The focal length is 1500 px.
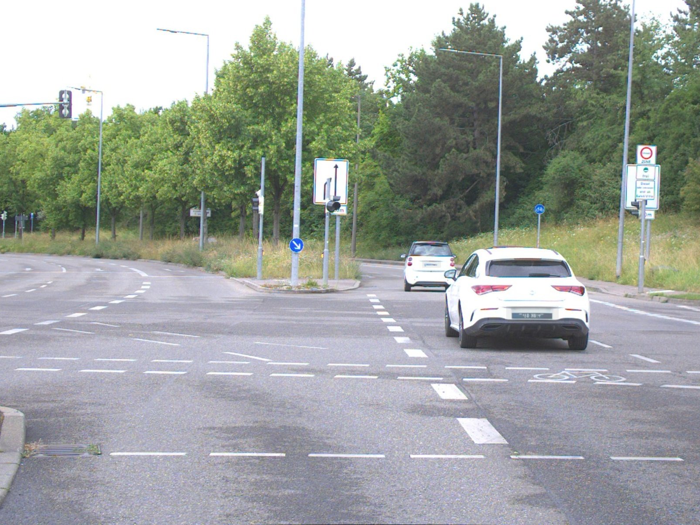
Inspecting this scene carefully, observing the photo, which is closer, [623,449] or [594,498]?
[594,498]

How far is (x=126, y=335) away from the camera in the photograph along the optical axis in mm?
23141

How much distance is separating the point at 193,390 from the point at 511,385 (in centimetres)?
344

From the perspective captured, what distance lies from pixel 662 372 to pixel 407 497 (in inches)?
361

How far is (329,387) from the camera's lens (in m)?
15.2

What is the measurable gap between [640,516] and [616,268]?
2037 inches

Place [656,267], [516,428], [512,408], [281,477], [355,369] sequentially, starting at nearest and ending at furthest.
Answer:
[281,477] < [516,428] < [512,408] < [355,369] < [656,267]

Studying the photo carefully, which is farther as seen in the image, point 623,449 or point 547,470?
point 623,449

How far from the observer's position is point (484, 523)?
7952mm

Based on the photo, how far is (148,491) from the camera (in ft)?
29.2

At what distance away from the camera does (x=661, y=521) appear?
8.15 metres

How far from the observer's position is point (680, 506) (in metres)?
8.59

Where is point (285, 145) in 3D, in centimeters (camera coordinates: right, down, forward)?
(-260, -469, 6075)

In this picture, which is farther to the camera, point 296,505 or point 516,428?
point 516,428

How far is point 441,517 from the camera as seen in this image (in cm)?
819

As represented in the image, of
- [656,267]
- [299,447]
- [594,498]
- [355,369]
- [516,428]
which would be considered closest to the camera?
[594,498]

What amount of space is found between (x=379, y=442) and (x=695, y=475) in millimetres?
2424

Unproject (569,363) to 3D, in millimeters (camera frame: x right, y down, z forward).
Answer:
(2762, 1259, 18869)

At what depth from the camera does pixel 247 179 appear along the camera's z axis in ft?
205

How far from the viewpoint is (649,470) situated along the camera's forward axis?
32.3 ft

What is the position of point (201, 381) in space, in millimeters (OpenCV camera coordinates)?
(-1533, 1219, 15494)

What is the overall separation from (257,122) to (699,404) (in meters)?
48.9

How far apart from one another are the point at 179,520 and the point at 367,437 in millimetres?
3475
